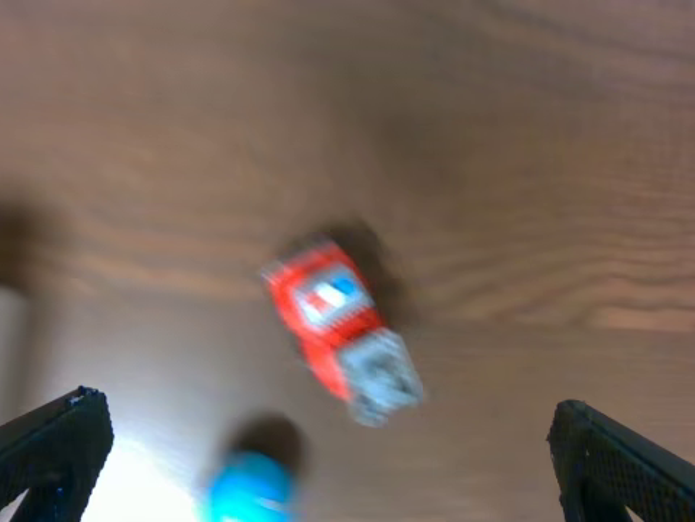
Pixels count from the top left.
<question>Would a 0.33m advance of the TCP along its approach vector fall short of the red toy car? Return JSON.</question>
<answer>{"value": false}</answer>
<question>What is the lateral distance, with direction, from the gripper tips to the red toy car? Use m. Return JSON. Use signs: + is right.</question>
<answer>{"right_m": 0.015}</answer>
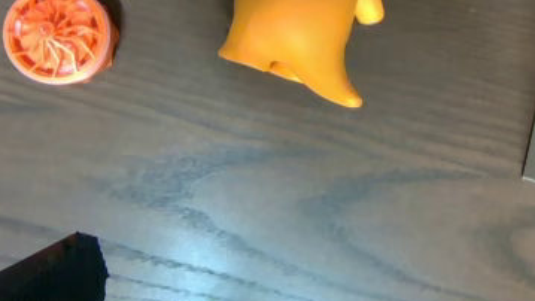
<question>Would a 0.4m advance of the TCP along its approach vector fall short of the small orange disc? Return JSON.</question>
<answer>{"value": false}</answer>
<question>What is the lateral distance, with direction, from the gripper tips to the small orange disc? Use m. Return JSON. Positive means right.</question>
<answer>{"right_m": -0.136}</answer>
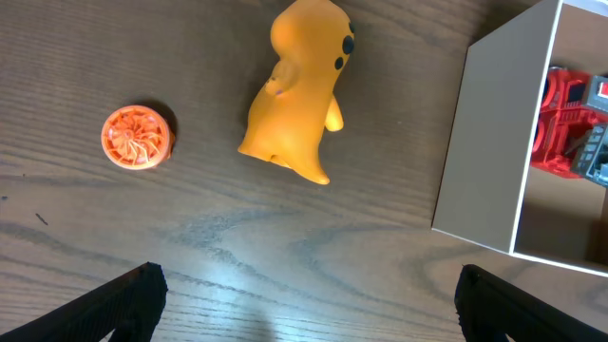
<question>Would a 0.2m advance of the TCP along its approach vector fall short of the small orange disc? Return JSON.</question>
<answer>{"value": false}</answer>
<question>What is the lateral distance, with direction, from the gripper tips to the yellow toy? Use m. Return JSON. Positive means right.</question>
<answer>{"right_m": -0.008}</answer>
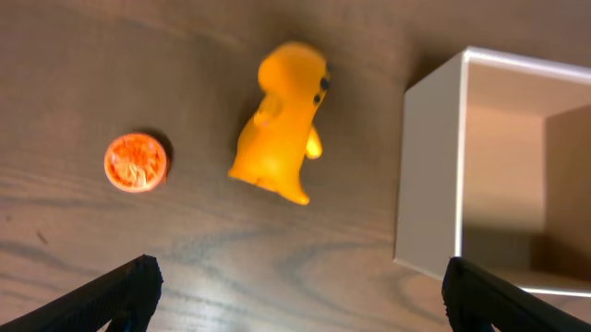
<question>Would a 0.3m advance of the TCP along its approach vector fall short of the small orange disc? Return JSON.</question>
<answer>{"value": false}</answer>
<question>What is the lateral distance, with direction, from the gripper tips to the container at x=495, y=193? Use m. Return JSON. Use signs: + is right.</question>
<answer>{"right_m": 0.226}</answer>
